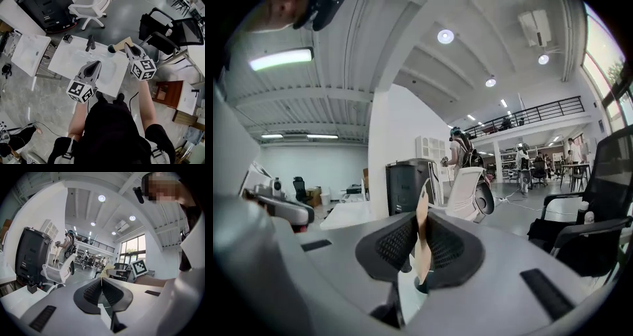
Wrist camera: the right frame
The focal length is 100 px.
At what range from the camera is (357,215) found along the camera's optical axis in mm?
782

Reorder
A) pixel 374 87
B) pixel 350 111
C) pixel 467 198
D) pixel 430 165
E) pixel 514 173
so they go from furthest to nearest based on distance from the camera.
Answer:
pixel 514 173, pixel 350 111, pixel 374 87, pixel 430 165, pixel 467 198

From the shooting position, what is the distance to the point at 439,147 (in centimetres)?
297.8

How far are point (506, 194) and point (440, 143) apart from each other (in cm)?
258.4

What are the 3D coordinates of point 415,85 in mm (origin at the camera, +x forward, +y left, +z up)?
(4792, 454, 4572)

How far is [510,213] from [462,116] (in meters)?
6.980

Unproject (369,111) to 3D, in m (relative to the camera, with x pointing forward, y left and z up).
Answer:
(2.182, 1.379, 1.368)

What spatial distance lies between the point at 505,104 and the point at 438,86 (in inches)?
169.33

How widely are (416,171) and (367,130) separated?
9.980ft

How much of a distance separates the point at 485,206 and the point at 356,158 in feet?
15.616

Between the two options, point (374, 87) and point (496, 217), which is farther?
point (374, 87)

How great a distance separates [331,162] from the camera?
10.756 feet

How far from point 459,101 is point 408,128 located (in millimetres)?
5883

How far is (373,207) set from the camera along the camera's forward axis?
1240mm

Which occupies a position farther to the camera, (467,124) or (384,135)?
(467,124)

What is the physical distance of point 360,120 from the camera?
2753mm

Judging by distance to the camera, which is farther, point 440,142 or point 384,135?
point 440,142

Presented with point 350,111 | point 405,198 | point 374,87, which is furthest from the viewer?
point 350,111

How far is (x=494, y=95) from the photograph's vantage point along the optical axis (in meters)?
4.340

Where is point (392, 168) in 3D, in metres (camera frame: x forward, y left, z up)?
(1.337, 0.428, -0.061)

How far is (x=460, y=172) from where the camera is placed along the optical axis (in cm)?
68.2

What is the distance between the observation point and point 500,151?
15.738 feet

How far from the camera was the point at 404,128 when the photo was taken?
8.294ft
